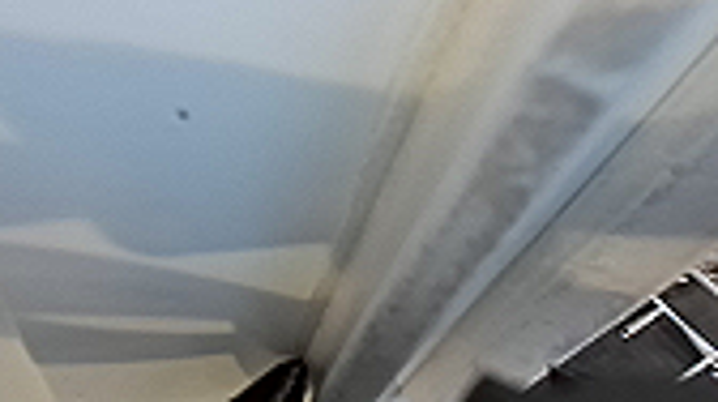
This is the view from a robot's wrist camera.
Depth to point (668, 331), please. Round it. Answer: 162 cm
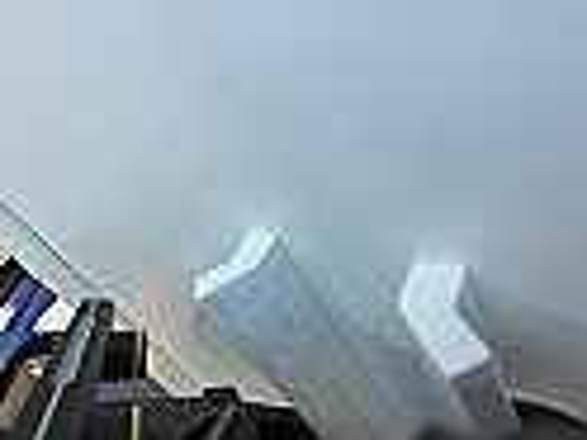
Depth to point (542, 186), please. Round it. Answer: 8 cm
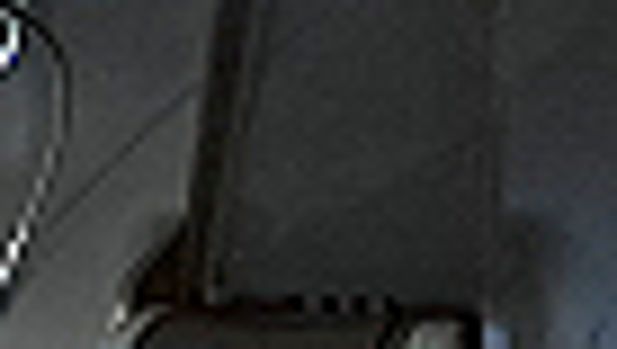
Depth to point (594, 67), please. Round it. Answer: 40 cm
